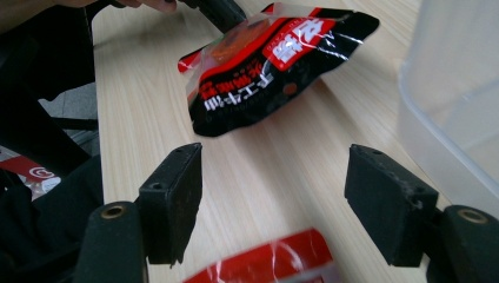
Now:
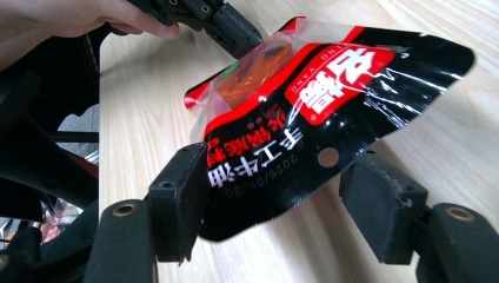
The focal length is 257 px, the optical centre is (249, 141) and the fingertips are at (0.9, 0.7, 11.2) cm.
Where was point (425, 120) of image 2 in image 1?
[356, 72]
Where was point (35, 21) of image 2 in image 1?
out of view
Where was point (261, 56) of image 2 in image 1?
[244, 28]
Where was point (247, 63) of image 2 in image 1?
[233, 33]
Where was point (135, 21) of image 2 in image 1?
out of view
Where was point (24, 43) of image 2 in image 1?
[29, 8]
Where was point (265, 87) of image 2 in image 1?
[247, 48]
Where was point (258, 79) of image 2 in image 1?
[242, 44]
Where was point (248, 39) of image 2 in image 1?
[235, 17]
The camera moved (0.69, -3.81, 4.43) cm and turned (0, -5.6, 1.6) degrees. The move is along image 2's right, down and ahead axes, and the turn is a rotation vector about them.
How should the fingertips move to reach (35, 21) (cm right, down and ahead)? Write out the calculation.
In image 1: out of view, so can't triangulate
Depth ≈ 20.0 cm
Right of the camera ≈ -16.8 cm
Down from the camera ≈ -9.4 cm
From the fingertips = (right, down, depth) - fingertips = (-16.8, -9.4, 20.0) - (0.9, 0.7, 11.2) = (-17.7, -10.1, 8.8) cm
Between the fingers? no
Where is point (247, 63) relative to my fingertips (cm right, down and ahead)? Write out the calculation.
In image 1: (233, 33)
Lens distortion: small
Corrected for the turn = (233, 33) rotated by (0, 5.6, -1.6) degrees = (255, 33)
Parallax in y = 33 - 63 = -30 px
Pixels from centre = 33 - 141 = -108 px
Depth = (focal length * move down - pixels from centre * move ahead) / parallax = (257 * (-3.81) - (-108) * 4.43) / (-30) = (-979.17 - (-478.44)) / (-30) = -500.73 / (-30) = 16.7 cm
Right of the camera = (x - centre x) * depth / focal length = (247 - 249) * 16.7 / 257 = -0.1 cm
Down from the camera = (y - centre y) * depth / focal length = (63 - 141) * 16.7 / 257 = -5.1 cm
From the fingertips = (right, down, depth) - fingertips = (-0.1, -5.1, 16.7) - (0.9, 0.7, 11.2) = (-1.0, -5.8, 5.5) cm
Between the fingers? no
